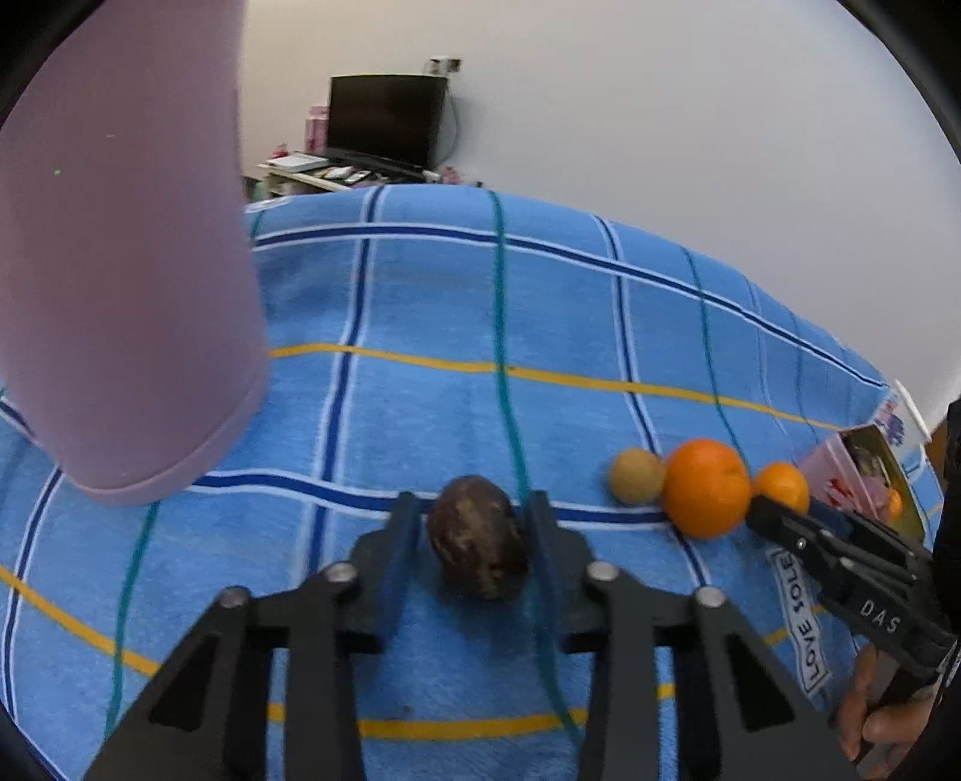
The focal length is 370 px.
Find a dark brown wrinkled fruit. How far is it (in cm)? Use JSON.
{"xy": [472, 530], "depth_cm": 9.6}
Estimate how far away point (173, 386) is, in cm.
9.4
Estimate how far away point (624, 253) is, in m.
0.216
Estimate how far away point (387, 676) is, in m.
0.083
